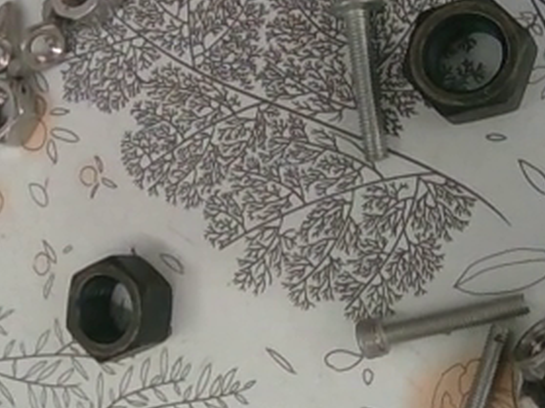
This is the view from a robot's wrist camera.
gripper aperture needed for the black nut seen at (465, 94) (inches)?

1.0 inches

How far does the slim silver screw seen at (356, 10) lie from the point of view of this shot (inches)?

6.8 inches

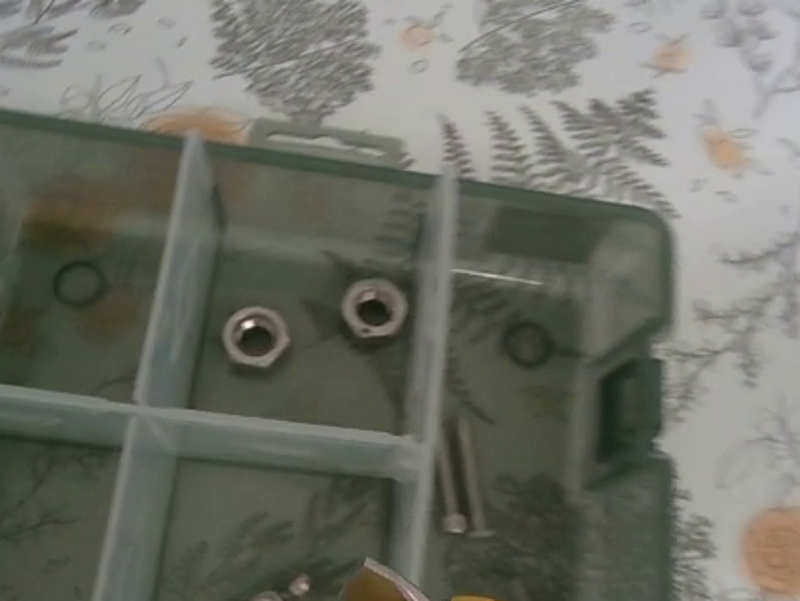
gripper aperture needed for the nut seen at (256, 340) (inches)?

0.8 inches

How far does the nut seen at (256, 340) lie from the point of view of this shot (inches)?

9.1 inches

